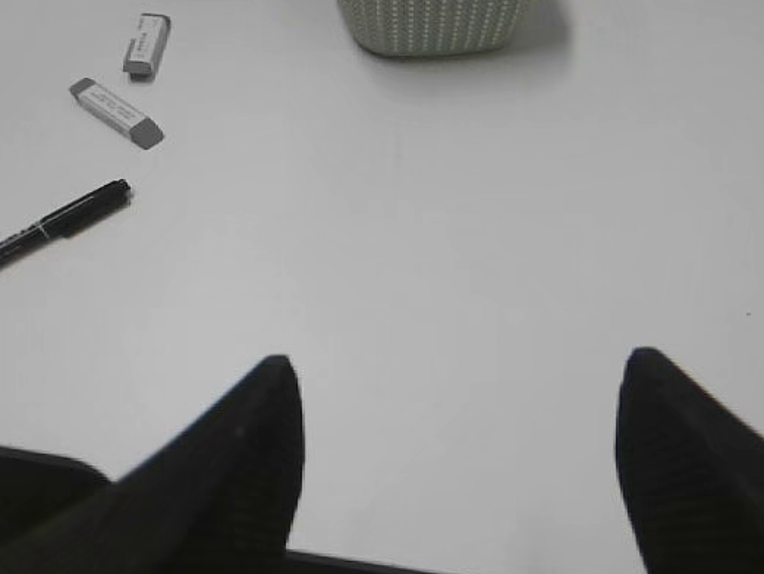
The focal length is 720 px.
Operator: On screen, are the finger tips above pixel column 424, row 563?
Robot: Yes.
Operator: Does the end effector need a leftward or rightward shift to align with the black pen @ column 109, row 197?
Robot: Left.
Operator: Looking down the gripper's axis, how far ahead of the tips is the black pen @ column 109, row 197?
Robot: 11.1 inches.
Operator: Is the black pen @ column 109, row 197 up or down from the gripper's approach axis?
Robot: Down.
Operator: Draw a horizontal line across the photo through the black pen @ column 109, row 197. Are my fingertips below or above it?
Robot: Below.
